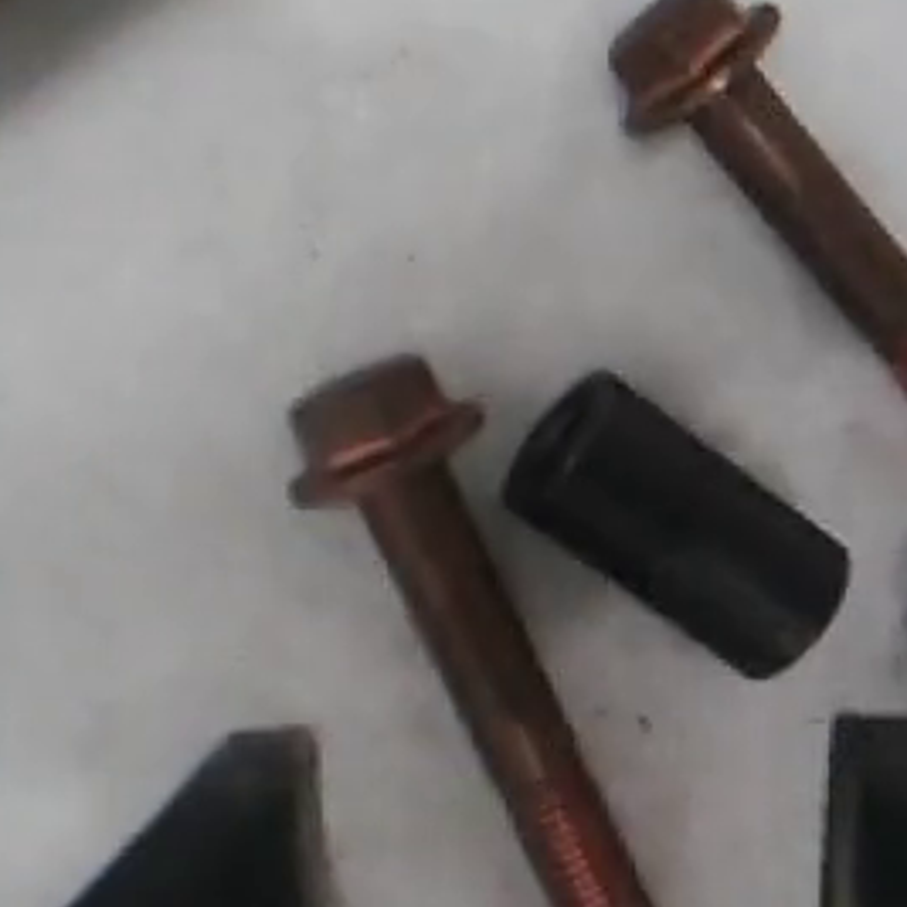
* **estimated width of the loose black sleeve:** 1.7 cm
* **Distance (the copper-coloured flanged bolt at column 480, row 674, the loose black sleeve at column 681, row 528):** 2.5 cm
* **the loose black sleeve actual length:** 3.7 cm
